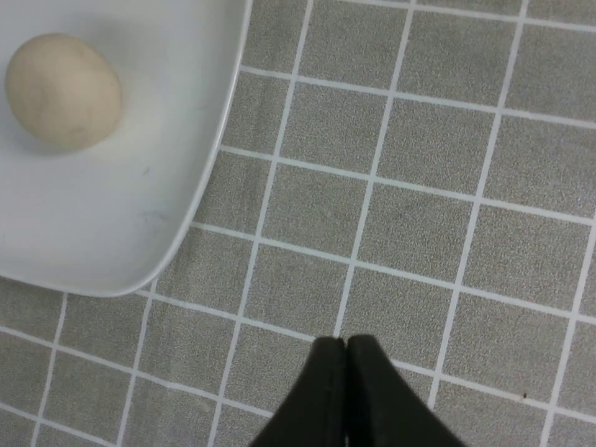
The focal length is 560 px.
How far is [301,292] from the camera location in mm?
272

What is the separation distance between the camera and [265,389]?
0.902ft

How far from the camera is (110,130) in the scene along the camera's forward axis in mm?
285

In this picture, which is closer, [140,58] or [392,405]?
[392,405]

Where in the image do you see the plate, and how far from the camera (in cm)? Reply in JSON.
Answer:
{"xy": [98, 236], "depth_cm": 29.8}

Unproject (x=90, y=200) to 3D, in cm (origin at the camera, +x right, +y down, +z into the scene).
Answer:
(-10.8, -1.2, 30.1)

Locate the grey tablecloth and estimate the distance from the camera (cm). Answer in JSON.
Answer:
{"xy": [469, 217], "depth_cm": 25.1}

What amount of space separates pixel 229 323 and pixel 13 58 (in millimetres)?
161

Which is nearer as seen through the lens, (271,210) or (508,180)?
(508,180)

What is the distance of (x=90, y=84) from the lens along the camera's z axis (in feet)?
0.867

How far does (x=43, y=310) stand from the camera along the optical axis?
314mm

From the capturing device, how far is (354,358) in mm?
102

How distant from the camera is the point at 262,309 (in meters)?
0.278

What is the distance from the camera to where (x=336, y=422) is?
82mm

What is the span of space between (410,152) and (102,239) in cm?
16.3

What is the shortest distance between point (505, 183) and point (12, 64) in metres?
0.232

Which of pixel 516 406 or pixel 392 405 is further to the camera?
pixel 516 406

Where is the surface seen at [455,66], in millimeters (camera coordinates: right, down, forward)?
(72, -72, 257)
